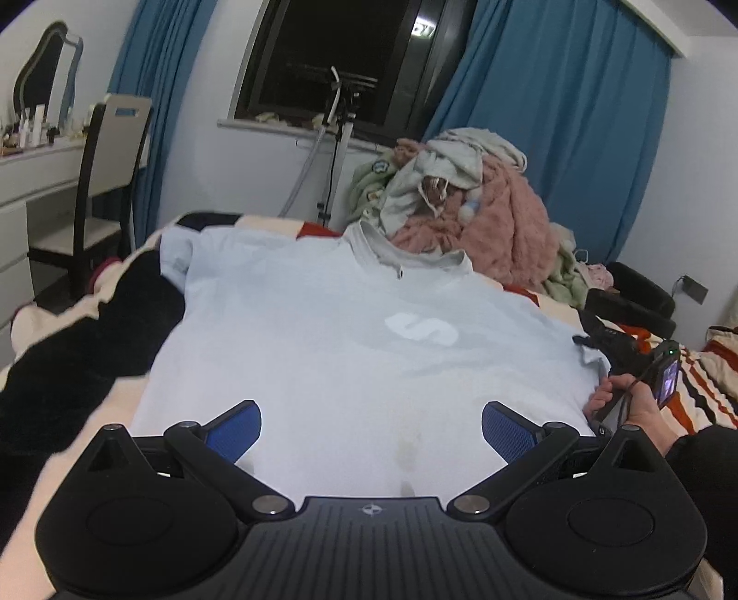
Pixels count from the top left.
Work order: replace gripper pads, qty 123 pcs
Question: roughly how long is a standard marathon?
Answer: A marathon is about 42.2 km long.

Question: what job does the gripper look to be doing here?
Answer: It looks like a garment laid out on a bed is being handled, probably to fold it.

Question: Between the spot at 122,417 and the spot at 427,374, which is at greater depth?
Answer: The spot at 427,374

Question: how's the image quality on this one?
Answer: It's a bit soft and grainy under indoor light, but the main things are easy to make out.

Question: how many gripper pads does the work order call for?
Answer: The work order calls for 123 pcs.

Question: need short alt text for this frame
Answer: Wrist-camera view of a bedroom

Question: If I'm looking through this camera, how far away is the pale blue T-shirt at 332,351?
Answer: 350 mm

